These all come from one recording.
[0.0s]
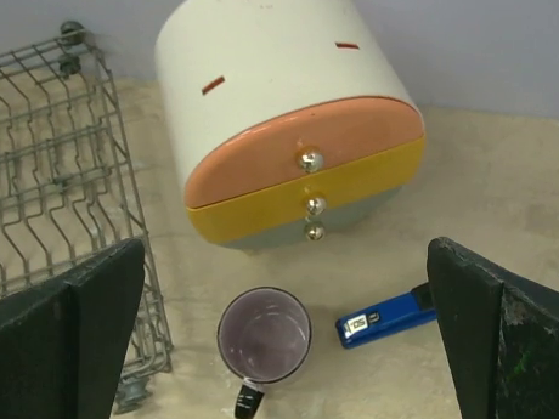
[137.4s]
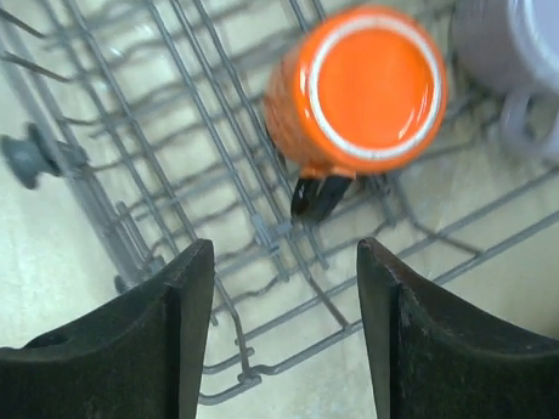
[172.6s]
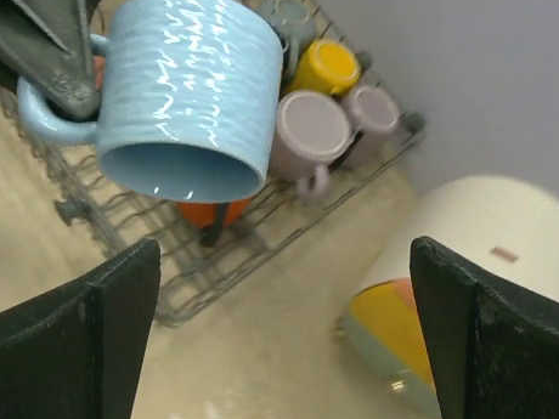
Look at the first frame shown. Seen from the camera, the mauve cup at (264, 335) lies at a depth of 50.6 centimetres.
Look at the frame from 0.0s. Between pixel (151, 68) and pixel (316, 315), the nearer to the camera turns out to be pixel (316, 315).
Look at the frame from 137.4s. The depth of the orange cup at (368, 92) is 23.3 centimetres.
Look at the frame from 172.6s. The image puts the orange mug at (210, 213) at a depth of 53.8 centimetres.
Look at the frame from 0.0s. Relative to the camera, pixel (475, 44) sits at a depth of 53.3 centimetres.
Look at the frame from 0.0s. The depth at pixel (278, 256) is 56.9 centimetres.
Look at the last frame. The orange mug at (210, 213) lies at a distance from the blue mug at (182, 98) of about 32.2 centimetres.
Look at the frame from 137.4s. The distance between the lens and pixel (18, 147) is 22.3 centimetres.
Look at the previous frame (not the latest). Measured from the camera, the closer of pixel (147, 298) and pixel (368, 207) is pixel (147, 298).
